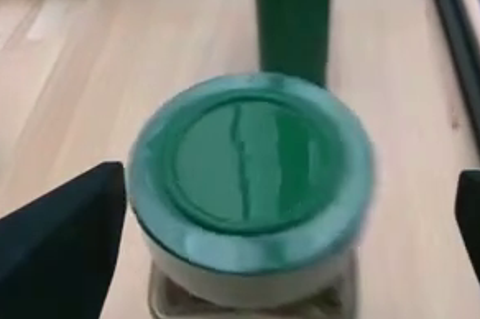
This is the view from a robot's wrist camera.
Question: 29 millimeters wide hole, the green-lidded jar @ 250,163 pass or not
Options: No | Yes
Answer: No

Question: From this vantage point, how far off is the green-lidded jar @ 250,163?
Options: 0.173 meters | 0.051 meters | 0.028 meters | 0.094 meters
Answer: 0.094 meters

